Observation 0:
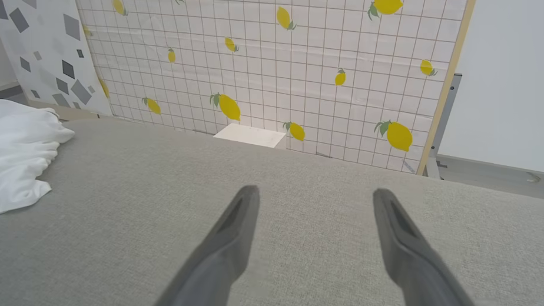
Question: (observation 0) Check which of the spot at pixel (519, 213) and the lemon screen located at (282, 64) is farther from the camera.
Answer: the lemon screen located at (282, 64)

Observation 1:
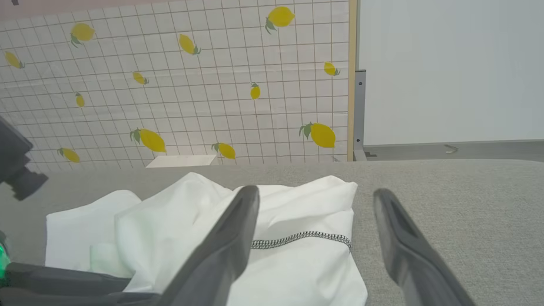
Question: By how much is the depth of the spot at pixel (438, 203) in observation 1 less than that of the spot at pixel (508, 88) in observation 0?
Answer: 49.8 cm

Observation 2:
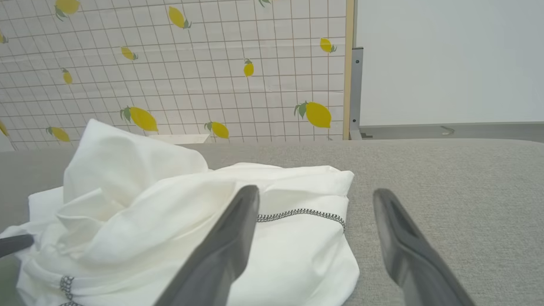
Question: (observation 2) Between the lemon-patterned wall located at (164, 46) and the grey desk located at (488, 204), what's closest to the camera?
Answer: the grey desk

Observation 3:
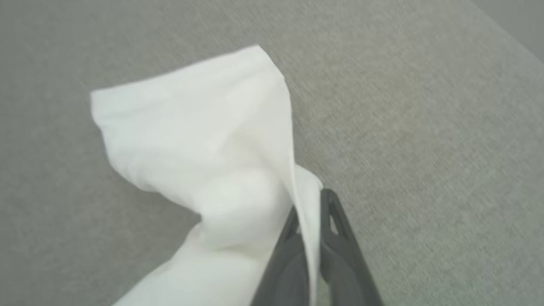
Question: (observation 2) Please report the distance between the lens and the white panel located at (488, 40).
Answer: 89.2 cm

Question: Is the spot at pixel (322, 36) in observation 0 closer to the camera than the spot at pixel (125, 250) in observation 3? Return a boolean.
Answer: false

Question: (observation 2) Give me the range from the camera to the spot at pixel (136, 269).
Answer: 19.1 cm

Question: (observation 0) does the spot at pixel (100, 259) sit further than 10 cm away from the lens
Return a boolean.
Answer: true

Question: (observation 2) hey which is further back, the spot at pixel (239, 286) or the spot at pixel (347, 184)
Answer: the spot at pixel (347, 184)

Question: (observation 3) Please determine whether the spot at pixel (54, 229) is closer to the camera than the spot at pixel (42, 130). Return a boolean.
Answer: true

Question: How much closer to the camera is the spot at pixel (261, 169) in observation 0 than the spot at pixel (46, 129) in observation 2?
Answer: 70.3 cm

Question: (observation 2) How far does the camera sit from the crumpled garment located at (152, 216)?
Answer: 19.5 cm

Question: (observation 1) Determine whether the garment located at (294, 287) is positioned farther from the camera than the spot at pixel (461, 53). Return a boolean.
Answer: false

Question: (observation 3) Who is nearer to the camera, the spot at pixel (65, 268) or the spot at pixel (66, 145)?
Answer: the spot at pixel (65, 268)

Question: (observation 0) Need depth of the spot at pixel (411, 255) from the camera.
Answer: 7.3 cm

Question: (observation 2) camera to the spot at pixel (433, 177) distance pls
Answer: 32.7 cm

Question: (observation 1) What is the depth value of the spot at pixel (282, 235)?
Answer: 24.8 cm

